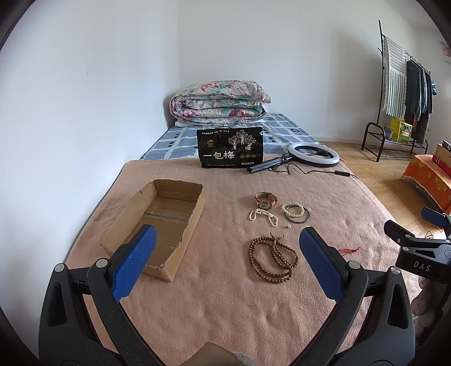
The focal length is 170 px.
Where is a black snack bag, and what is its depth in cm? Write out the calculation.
Pixel: (223, 146)
Edge pixels: (198, 147), (262, 147)
Size in pixels = 262 − 198 = 64 px
Actual size ≈ 23.6 cm
Depth = focal length × actual size / size in pixels = 170 × 23.6 / 64 = 62.7 cm
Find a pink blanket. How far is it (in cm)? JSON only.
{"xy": [216, 300], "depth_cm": 25.5}
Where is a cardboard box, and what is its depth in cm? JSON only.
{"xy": [171, 206], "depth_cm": 46.7}
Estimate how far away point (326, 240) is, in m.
0.349
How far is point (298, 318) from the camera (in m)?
0.206
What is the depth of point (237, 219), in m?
0.431
